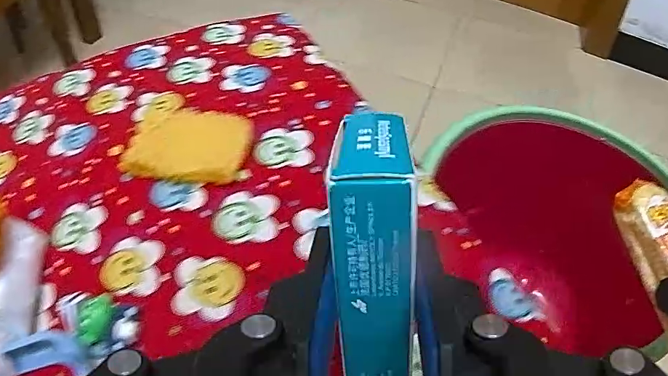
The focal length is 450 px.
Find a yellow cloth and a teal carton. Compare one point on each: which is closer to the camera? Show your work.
Yellow cloth: at (177, 146), depth ~ 26.2 cm
Teal carton: at (371, 182), depth ~ 8.8 cm
Compare the depths: 8.8 < 26.2
Closer to the camera: teal carton
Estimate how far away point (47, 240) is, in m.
0.209
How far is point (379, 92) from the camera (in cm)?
124.4
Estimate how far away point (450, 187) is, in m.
0.371
